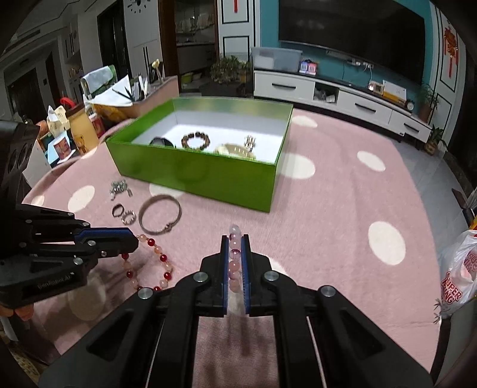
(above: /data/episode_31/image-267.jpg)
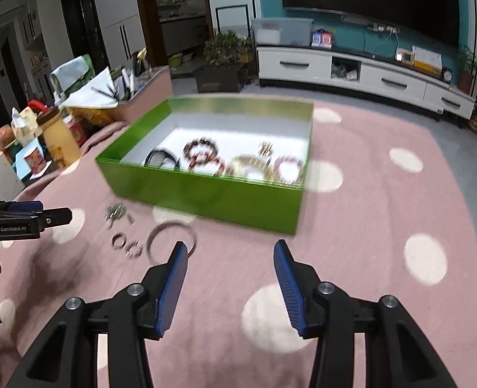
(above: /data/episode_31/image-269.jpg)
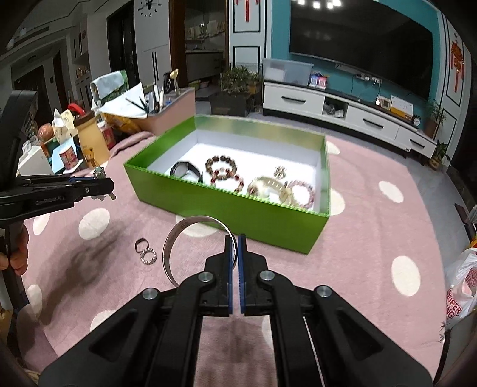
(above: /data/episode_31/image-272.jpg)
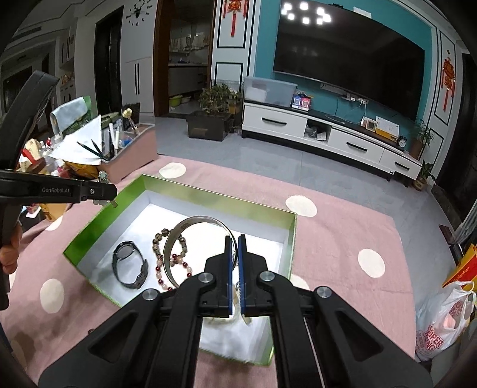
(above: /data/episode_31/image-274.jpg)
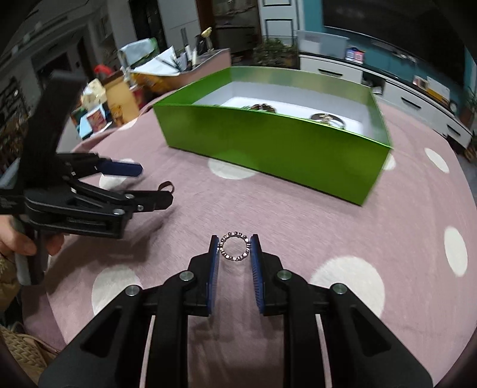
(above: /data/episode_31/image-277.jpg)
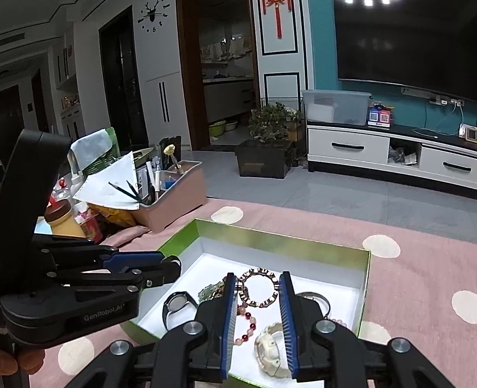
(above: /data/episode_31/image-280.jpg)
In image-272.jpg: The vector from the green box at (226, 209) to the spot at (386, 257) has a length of 24.6 centimeters.
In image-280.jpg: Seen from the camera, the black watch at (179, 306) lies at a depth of 32.0 centimeters.
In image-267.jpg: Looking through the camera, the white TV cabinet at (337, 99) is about 140.2 centimeters away.
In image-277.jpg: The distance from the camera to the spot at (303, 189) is 18.3 centimeters.
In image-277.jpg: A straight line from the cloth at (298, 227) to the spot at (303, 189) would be 4.7 centimeters long.
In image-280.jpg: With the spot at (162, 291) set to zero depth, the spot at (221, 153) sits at 227.1 centimeters.
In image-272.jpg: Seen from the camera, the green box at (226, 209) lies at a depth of 20.5 centimeters.
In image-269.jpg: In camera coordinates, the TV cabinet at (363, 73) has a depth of 137.1 centimeters.
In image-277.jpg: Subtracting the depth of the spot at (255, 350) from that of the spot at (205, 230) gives 7.2 centimeters.
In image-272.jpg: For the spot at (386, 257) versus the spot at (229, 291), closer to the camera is the spot at (229, 291).
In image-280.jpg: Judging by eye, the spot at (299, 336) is 6.9 centimeters from the camera.
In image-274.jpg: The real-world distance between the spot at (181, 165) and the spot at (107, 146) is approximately 22.1 centimeters.
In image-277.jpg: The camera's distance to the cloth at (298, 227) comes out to 15.6 centimeters.
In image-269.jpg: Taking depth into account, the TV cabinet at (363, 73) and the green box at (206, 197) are 178.9 centimeters apart.
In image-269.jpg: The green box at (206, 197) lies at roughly 24.1 centimeters from the camera.
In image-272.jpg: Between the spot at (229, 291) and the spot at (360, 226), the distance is 25.7 centimeters.
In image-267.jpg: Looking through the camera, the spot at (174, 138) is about 37.5 centimeters away.
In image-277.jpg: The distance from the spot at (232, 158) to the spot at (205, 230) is 9.1 centimeters.
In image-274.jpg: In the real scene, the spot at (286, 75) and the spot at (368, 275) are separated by 192.1 centimeters, point to point.
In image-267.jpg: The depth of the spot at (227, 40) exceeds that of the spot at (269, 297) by 151.2 centimeters.
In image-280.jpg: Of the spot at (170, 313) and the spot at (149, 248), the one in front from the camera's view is the spot at (170, 313).
